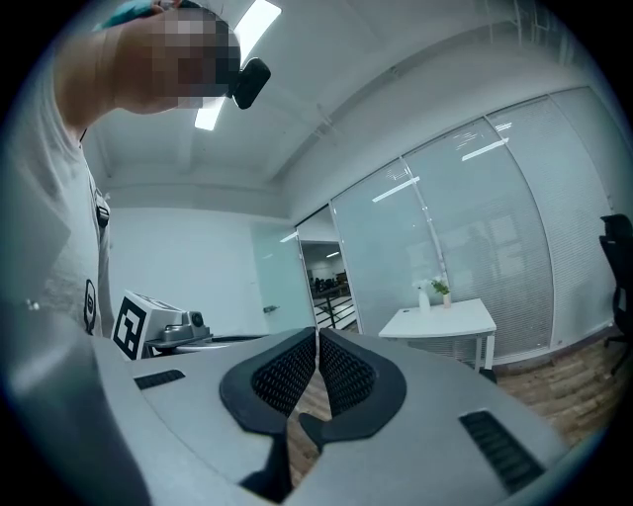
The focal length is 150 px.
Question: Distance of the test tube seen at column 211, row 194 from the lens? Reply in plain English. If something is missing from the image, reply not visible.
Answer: not visible

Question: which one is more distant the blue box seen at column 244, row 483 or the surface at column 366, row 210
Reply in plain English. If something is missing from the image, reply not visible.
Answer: not visible

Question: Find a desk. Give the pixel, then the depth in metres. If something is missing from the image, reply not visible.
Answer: column 440, row 319, 0.86m

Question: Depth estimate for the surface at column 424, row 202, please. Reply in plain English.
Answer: Maybe 1.24m.

